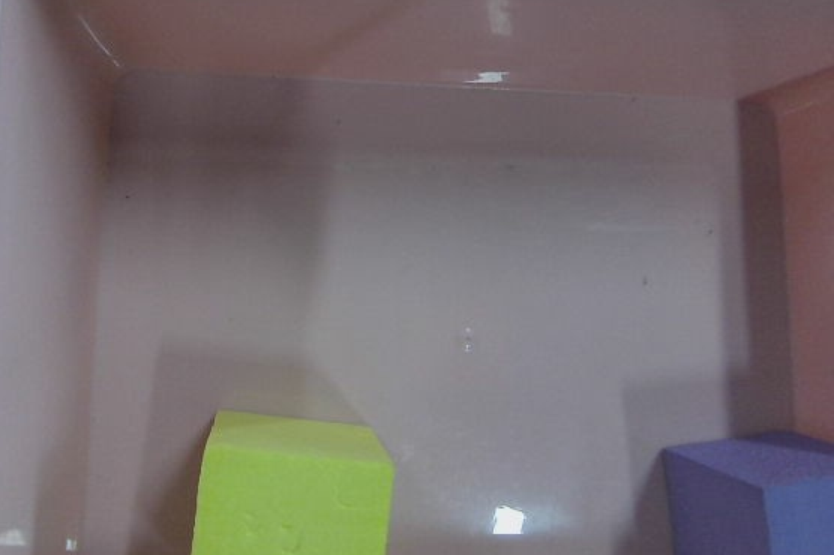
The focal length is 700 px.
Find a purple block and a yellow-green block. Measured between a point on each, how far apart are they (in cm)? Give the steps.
Purple block: at (746, 497), depth ≈ 25.1 cm
Yellow-green block: at (291, 486), depth ≈ 22.6 cm
Gap in the image plane ≈ 16.2 cm
Depth gap = 25.1 - 22.6 = 2.5 cm
Distance = √(gap in the image plane² + depth gap²) = √(16.2² + 2.5²) = 16.4 cm
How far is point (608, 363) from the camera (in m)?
0.304
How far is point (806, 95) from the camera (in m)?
0.310
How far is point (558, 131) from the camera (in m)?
0.315
